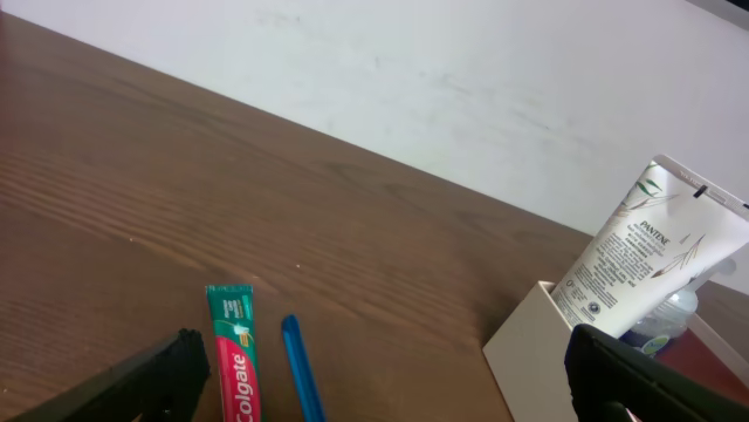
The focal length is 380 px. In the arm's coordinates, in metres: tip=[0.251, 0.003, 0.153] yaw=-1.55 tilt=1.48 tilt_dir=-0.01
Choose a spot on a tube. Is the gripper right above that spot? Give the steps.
Tube: pixel (638, 260)
Going straight down, the gripper lands: below the image
Gap right in the image ≈ 0.199 m
Gap up in the image ≈ 0.142 m
Image right, in the arm's axes = (cos(yaw), sin(yaw)) = (cos(-1.55), sin(-1.55)) = (0.021, -1.000)
Image up, in the arm's axes = (-sin(yaw), cos(yaw)) = (1.000, 0.021)
Move = gap right × image right + gap up × image up = 0.199 × (0.021, -1.000) + 0.142 × (1.000, 0.021) = (0.146, -0.196) m
Goal = tip + move = (0.251, 0.003) + (0.146, -0.196) = (0.397, -0.193) m
Length of the move = √(0.146² + (-0.196)²) = 0.244 m
Lined up (within 0.02 m)? 0.244 ≥ 0.02, so no
